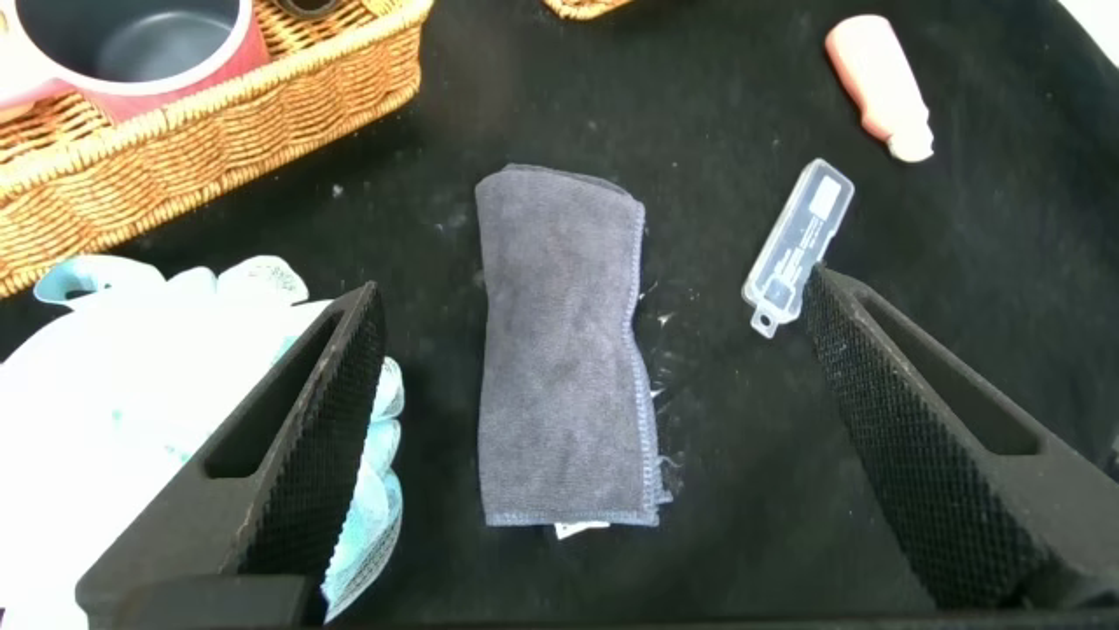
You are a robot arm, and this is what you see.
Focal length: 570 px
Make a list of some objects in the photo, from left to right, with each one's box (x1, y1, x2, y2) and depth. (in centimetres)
- wicker basket: [0, 0, 432, 296]; 21.4 cm
- pink mug: [0, 0, 269, 122]; 27.5 cm
- gray folded towel: [476, 166, 668, 525]; 26.8 cm
- clear plastic case: [743, 159, 855, 338]; 37.8 cm
- pink plastic bottle: [825, 16, 934, 163]; 41.7 cm

